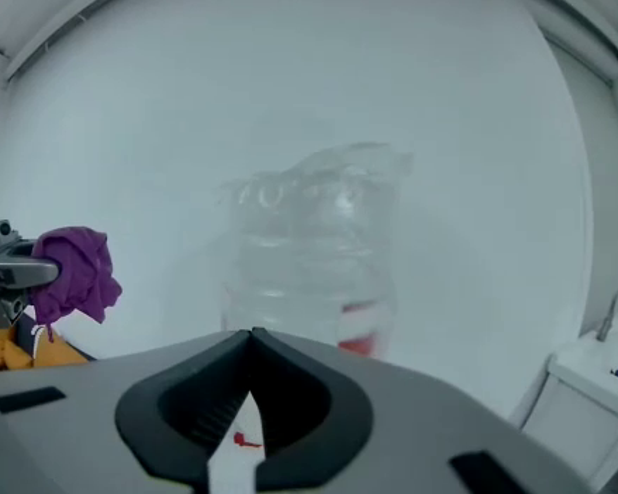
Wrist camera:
> How far away does the surface at 176,131 sit from the point where this was shot? A rough figure will do.
51 cm
> Find the depth of the surface at 206,116. A rough figure will do.
51 cm
> If I'm looking through this camera, how far away is the surface at 344,76? A rough figure will do.
51 cm
> Guess how far the surface at 131,193 is from the lens. A rough figure will do.
52 cm
